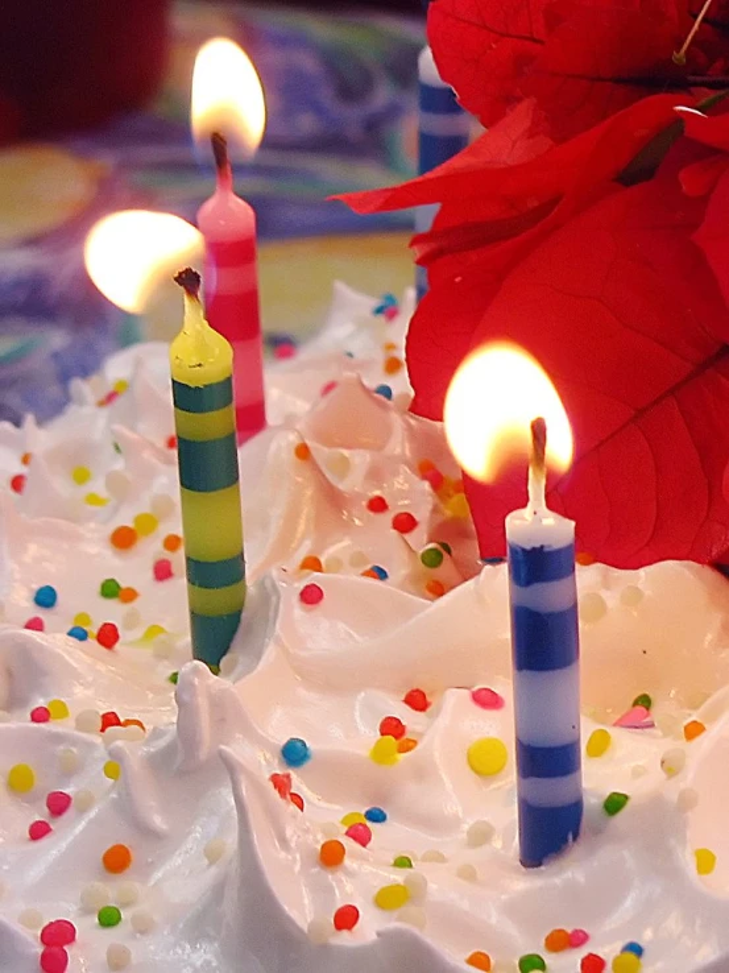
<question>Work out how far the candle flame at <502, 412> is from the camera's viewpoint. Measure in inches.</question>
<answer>9 inches.</answer>
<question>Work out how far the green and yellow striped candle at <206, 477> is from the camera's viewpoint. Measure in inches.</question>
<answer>10 inches.</answer>
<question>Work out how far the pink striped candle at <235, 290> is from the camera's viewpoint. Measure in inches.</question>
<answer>12 inches.</answer>
